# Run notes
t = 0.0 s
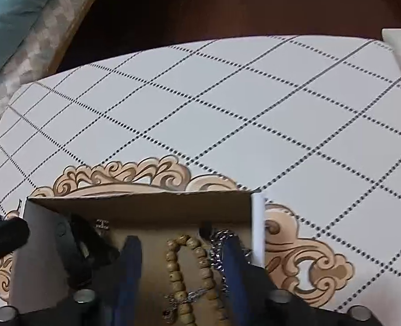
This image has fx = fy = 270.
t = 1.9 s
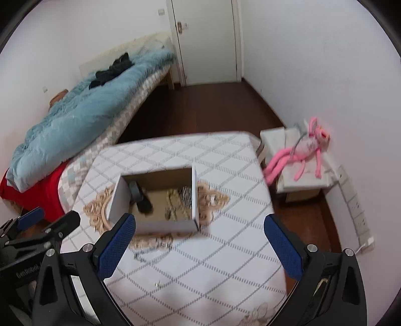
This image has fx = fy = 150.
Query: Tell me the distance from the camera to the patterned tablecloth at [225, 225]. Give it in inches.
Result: around 11.6 inches
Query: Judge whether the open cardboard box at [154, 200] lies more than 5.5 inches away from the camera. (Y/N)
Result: Y
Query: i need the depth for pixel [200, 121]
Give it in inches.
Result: around 53.2 inches
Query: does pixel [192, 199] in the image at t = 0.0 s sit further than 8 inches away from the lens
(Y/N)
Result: N
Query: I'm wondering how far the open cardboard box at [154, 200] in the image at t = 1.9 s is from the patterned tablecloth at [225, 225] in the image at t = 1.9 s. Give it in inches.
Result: around 6.8 inches
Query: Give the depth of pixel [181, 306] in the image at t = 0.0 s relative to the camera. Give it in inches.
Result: around 7.1 inches
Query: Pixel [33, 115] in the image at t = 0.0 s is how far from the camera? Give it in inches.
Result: around 12.8 inches
